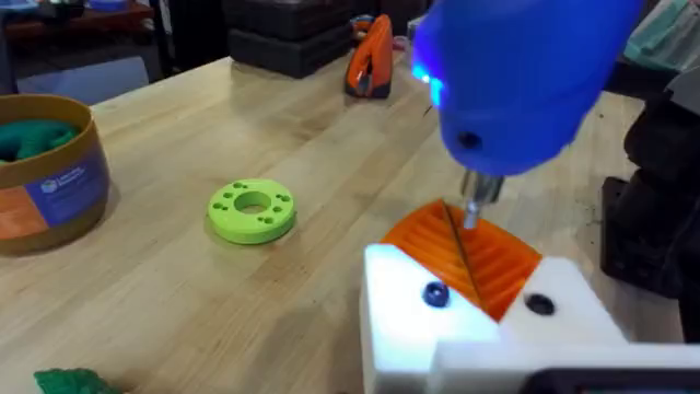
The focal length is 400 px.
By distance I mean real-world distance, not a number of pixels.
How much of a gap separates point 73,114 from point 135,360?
25.9 cm

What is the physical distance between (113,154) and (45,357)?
281mm

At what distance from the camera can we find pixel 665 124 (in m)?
0.356

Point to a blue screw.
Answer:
(435,294)

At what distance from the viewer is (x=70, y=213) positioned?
35.9 centimetres

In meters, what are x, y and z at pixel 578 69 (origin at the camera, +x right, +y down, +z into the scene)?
(0.052, -0.029, 0.089)

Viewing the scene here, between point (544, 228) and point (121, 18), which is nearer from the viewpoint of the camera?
point (544, 228)

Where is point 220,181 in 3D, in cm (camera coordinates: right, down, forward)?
(-15.0, -2.3, 47.3)

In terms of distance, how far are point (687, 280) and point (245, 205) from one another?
451 millimetres

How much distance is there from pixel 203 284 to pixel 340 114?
0.378 m

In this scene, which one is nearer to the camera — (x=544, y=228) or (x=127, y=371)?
(x=127, y=371)

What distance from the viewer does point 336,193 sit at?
474mm

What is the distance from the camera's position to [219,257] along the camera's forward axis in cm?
37.7

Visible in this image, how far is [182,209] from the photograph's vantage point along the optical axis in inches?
16.85

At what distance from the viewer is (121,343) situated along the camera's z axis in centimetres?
30.2

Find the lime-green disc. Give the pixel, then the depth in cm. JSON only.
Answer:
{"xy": [252, 210], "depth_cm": 43.2}

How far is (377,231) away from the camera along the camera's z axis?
0.426m

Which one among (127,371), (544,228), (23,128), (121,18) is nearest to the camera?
(127,371)

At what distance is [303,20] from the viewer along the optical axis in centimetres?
70.2
